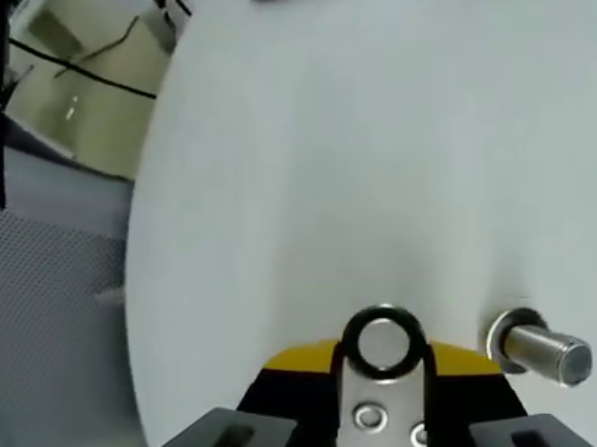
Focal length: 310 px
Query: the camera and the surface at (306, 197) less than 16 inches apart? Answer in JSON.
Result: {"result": true}
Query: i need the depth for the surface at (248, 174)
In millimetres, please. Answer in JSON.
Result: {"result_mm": 182}
